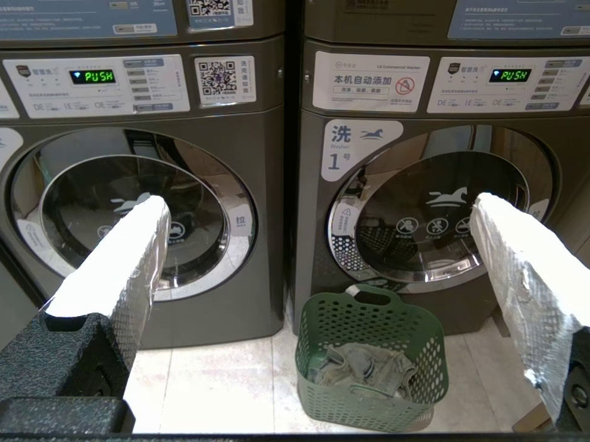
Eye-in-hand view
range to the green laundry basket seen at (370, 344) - 1248 millimetres
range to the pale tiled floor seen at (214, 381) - 1263 millimetres
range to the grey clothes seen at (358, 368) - 1201 millimetres
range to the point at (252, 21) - 644 millimetres
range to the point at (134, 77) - 673 millimetres
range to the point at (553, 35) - 661 millimetres
